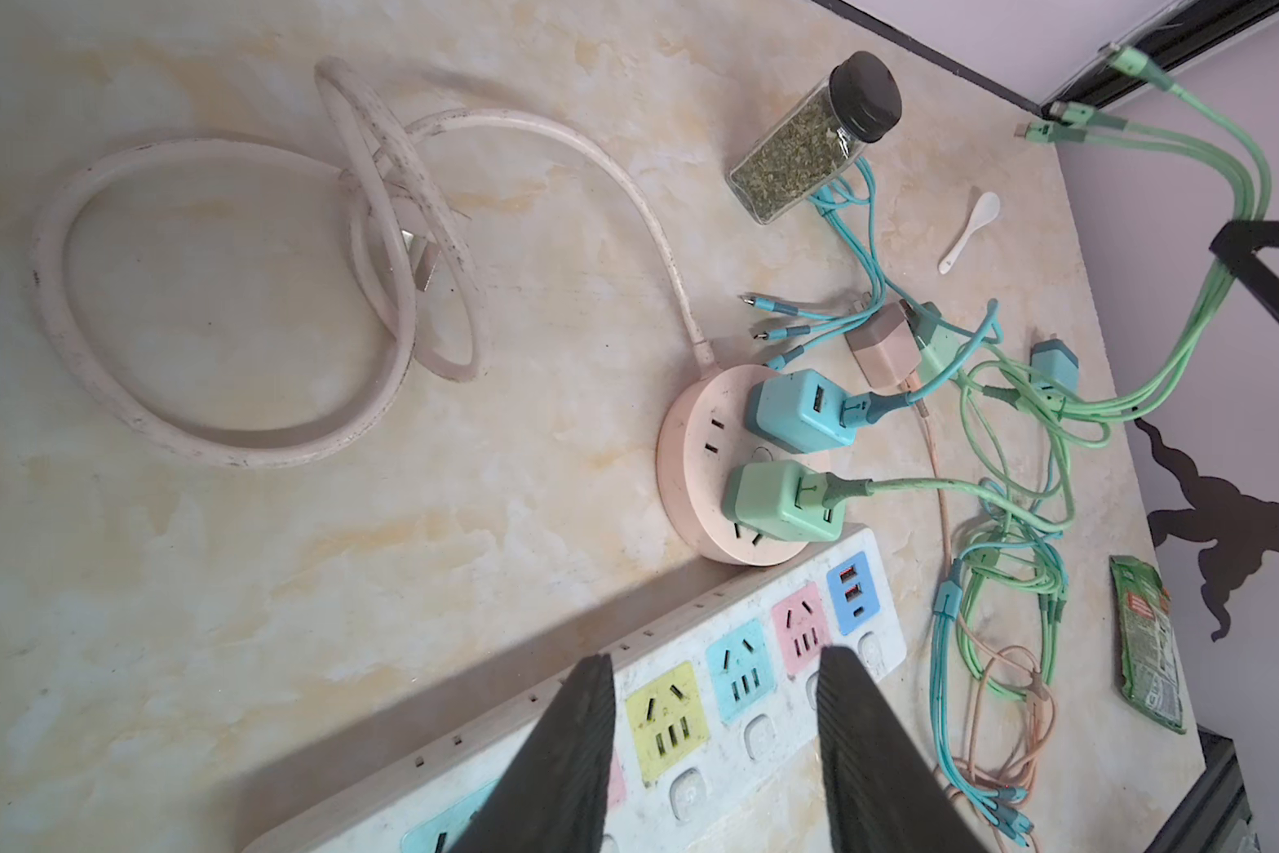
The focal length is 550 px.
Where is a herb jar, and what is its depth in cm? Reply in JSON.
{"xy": [847, 112], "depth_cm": 28.7}
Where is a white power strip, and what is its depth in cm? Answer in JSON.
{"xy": [717, 673], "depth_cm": 25.4}
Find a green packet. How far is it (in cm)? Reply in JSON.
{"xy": [1152, 679], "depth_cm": 51.8}
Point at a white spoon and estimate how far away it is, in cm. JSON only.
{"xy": [989, 206], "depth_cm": 53.7}
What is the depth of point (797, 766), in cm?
30.3
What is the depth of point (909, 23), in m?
0.564
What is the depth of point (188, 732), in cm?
17.9
